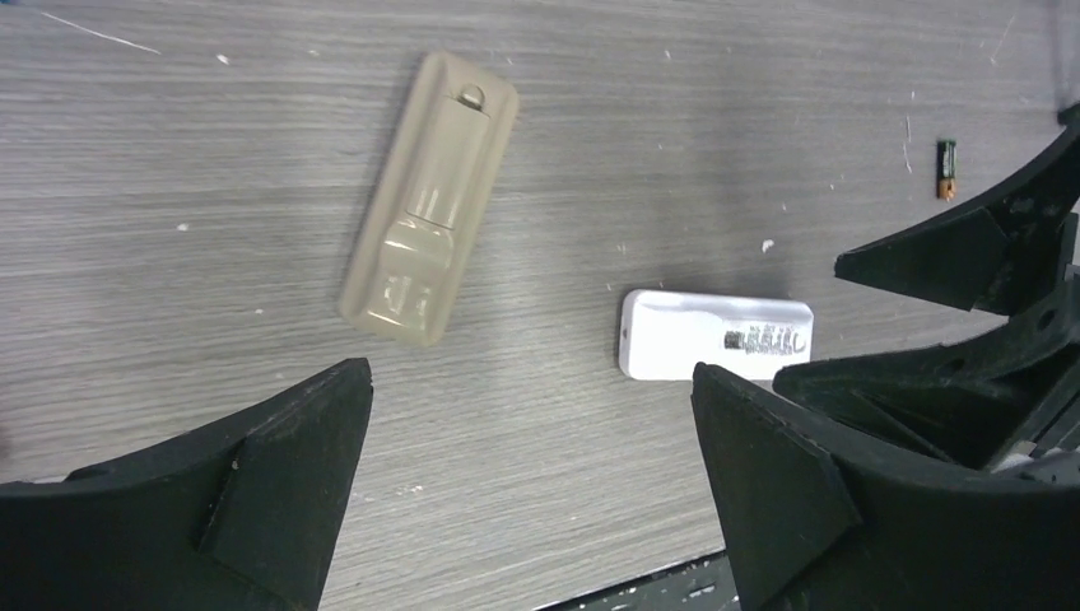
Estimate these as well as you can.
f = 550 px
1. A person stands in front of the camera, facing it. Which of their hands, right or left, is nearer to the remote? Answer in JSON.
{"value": "left"}
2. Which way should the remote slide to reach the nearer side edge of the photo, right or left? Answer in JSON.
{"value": "right"}
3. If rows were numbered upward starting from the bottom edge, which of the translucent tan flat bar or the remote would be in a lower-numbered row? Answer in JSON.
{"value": "the remote"}
